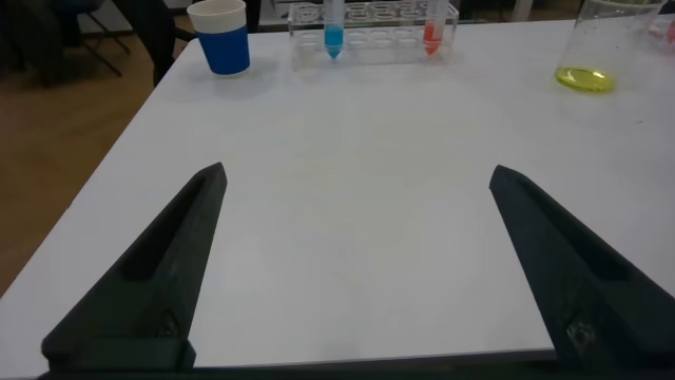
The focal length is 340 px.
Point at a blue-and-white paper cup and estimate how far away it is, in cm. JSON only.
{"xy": [224, 36], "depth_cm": 45.5}
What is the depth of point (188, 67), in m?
0.535
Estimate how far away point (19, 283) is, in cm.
26.1
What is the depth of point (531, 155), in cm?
35.3
